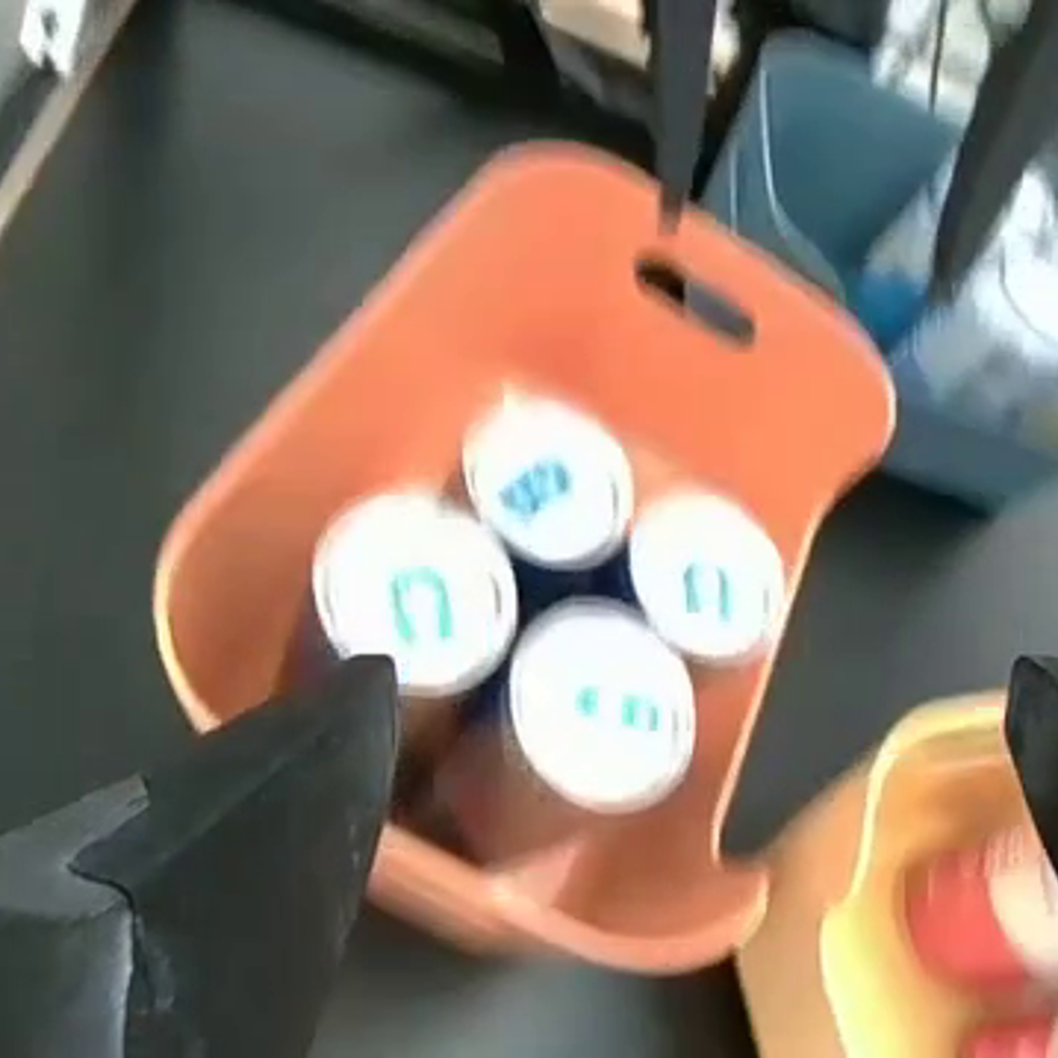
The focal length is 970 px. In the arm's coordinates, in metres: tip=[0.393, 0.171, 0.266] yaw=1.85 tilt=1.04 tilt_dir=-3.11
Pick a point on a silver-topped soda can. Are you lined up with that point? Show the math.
Silver-topped soda can: pixel (576, 761)
Where the gripper would land if lowered straight down: (328, 1036)
Error right in the picture: about 0.031 m
Error up in the picture: about 0.045 m
Picture right, in the arm's axes = (cos(yaw), sin(yaw)) = (cos(1.85), sin(1.85)) = (-0.276, 0.961)
Picture up, in the arm's axes = (-sin(yaw), cos(yaw)) = (-0.961, -0.276)
Move = error right * picture right + error up * picture up = 0.031 * (-0.276, 0.961) + 0.045 * (-0.961, -0.276) = (-0.052, 0.017) m
Target = tip + move = (0.393, 0.171) + (-0.052, 0.017) = (0.341, 0.188) m
Length of the move = sqrt((-0.052)^2 + 0.017^2) = 0.055 m
Lined up (within 0.02 m)? 0.055 >= 0.02, so no
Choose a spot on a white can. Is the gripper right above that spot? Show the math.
White can: pixel (543, 458)
Where the gripper would land if lowered straight down: (328, 1036)
Error right in the picture: about 0.017 m
Error up in the picture: about 0.135 m
Picture right, in the arm's axes = (cos(yaw), sin(yaw)) = (cos(1.85), sin(1.85)) = (-0.276, 0.961)
Picture up, in the arm's axes = (-sin(yaw), cos(yaw)) = (-0.961, -0.276)
Move = error right * picture right + error up * picture up = 0.017 * (-0.276, 0.961) + 0.135 * (-0.961, -0.276) = (-0.134, -0.021) m
Target = tip + move = (0.393, 0.171) + (-0.134, -0.021) = (0.259, 0.150) m
Length of the move = sqrt((-0.134)^2 + (-0.021)^2) = 0.136 m
Lined up (within 0.02 m)? 0.136 >= 0.02, so no
